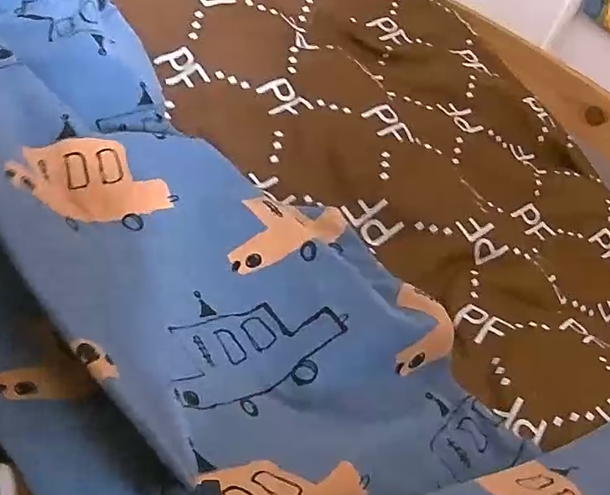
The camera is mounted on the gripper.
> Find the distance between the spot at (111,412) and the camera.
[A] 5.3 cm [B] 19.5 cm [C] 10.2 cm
[B]
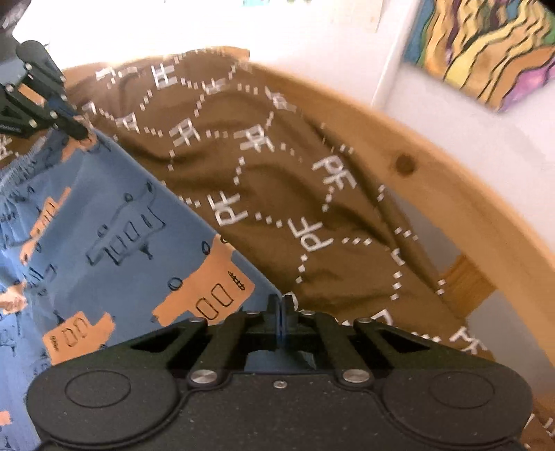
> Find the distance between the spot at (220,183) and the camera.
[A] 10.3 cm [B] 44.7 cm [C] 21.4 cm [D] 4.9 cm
[C]
